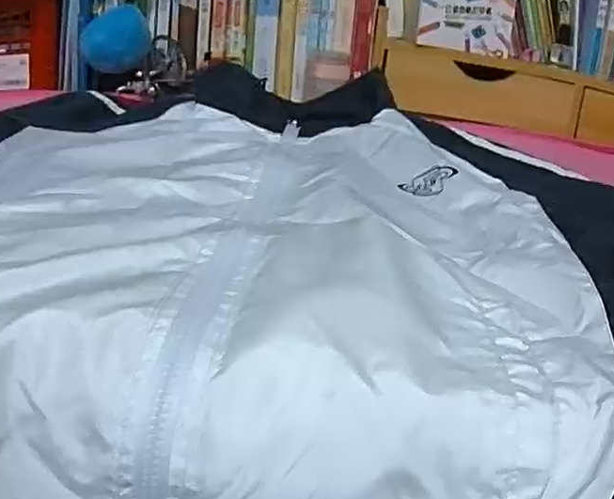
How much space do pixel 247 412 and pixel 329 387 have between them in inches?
1.25

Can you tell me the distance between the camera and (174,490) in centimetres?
25.5

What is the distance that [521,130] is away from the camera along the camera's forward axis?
79.9 centimetres

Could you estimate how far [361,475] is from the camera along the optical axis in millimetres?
255

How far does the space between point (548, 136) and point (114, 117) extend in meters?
0.490

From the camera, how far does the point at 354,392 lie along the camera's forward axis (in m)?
0.260

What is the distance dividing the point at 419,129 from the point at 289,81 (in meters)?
0.280

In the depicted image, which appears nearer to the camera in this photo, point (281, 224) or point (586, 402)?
point (586, 402)

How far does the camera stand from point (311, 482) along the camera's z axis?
0.833 feet

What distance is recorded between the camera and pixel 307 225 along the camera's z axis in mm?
380

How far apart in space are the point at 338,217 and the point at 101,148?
197 mm

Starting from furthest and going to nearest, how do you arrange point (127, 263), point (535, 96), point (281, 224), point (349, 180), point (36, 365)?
1. point (535, 96)
2. point (349, 180)
3. point (281, 224)
4. point (127, 263)
5. point (36, 365)

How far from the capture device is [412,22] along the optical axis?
0.776 meters

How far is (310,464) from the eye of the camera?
0.833 ft

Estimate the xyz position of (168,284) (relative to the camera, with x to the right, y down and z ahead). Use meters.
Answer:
(-0.059, 0.014, 0.302)

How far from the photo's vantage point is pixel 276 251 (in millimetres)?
346

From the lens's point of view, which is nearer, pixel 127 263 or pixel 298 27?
pixel 127 263

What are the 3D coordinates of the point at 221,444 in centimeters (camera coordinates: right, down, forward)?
(-3.2, 7.1, 25.3)

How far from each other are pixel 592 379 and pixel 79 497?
219 millimetres

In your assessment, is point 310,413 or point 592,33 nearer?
point 310,413

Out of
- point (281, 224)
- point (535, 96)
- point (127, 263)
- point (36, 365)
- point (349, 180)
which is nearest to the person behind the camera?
point (36, 365)

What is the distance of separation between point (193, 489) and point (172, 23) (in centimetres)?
65.8

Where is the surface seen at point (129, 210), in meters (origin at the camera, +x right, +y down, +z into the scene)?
(-0.096, -0.023, 0.380)
